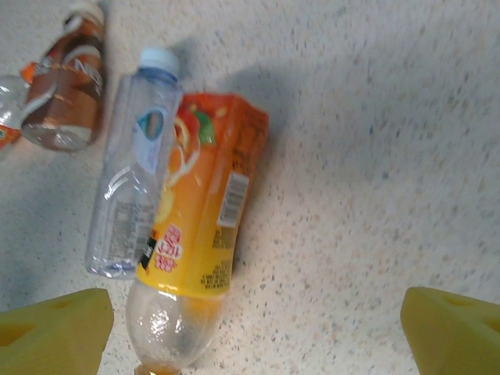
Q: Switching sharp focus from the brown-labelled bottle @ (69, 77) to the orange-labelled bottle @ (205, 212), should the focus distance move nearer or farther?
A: Nearer.
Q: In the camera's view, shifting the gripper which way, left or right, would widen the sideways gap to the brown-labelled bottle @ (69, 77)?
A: Right.
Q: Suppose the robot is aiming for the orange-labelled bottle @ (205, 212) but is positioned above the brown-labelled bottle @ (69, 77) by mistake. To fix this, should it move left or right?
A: Right.
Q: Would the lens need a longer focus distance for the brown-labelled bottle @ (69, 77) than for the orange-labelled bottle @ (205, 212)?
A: Yes.
